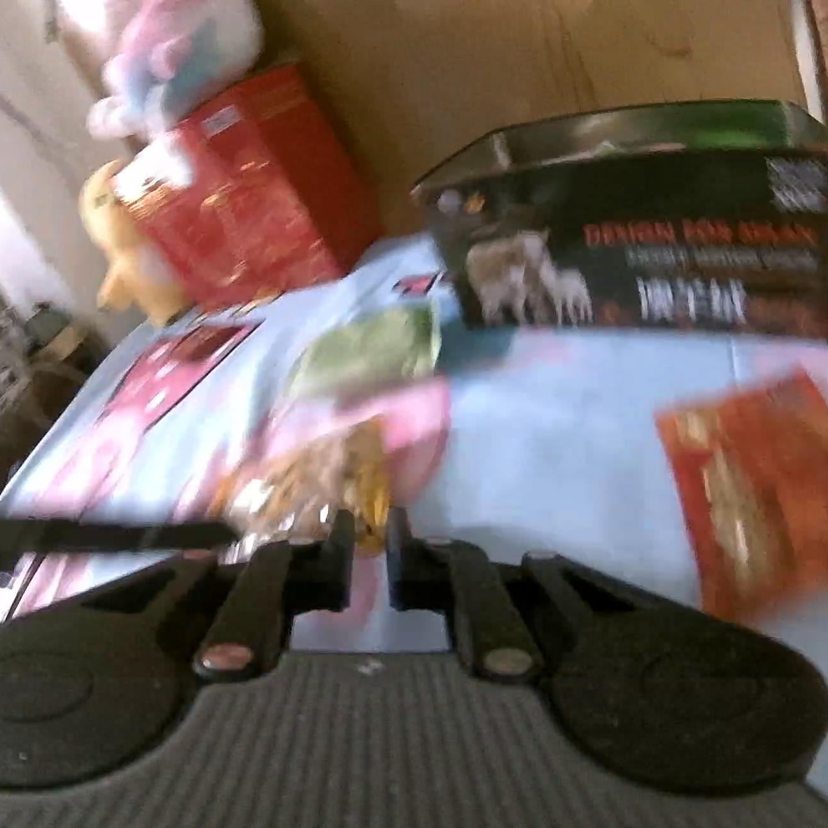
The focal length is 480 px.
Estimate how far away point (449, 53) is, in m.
0.297
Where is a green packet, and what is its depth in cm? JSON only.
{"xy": [391, 346], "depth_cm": 22.7}
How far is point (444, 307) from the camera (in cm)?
27.9
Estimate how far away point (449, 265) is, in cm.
22.8
